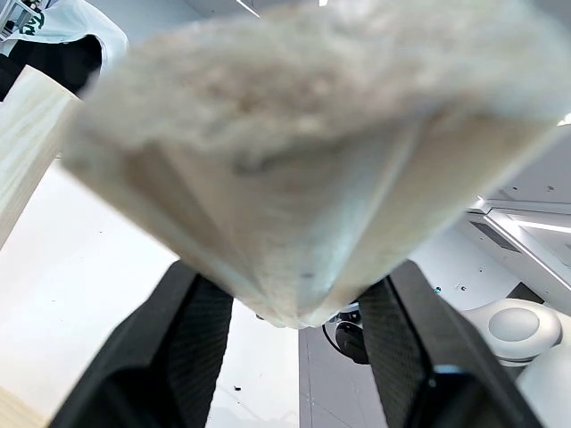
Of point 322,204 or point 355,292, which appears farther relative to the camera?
point 355,292

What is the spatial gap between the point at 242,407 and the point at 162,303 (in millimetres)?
372

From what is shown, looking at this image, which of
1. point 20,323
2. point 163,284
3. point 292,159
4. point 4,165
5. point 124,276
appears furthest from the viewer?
point 124,276

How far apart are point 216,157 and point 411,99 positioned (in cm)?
3.0

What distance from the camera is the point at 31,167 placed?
0.18 metres

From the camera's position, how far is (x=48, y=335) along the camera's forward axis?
28.1 cm

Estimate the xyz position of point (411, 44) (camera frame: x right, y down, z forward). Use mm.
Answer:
(19, -30, 43)

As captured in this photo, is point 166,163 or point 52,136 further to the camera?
point 52,136

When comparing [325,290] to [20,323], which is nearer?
[325,290]

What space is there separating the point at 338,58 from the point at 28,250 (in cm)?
47.3

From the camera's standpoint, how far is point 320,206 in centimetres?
4.5

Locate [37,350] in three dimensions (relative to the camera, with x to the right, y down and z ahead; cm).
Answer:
(-24.8, 11.5, 26.1)

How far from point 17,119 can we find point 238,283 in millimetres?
211

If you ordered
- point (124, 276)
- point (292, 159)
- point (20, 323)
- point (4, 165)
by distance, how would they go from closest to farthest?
point (292, 159) < point (4, 165) < point (20, 323) < point (124, 276)

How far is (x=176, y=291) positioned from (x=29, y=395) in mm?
285

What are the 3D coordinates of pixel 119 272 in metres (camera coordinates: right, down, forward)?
(-0.272, 0.063, 0.430)

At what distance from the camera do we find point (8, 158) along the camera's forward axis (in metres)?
0.17

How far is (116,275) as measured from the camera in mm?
418

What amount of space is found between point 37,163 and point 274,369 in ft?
1.41

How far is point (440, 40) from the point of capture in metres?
0.04

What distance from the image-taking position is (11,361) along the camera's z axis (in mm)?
238

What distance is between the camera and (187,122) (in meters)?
0.04

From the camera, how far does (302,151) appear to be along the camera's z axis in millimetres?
39
